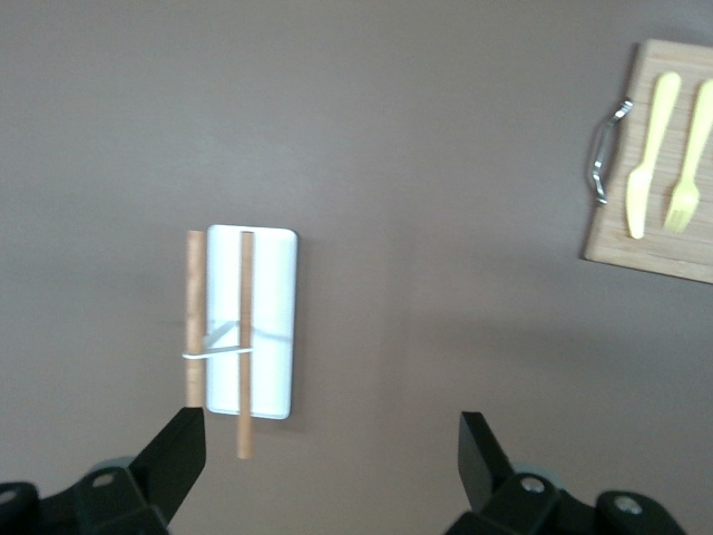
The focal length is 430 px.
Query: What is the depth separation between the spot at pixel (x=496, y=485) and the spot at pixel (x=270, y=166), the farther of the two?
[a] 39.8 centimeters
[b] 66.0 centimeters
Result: a
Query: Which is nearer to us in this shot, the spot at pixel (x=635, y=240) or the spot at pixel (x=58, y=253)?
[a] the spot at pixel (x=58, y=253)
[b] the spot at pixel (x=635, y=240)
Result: b
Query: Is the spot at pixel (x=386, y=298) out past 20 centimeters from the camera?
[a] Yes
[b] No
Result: a
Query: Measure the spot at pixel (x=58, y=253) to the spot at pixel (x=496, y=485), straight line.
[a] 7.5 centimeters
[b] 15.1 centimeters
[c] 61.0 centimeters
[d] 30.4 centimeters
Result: c
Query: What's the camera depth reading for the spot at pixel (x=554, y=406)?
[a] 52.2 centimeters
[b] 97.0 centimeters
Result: a
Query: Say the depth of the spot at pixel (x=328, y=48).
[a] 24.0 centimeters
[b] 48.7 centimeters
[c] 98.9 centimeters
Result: b
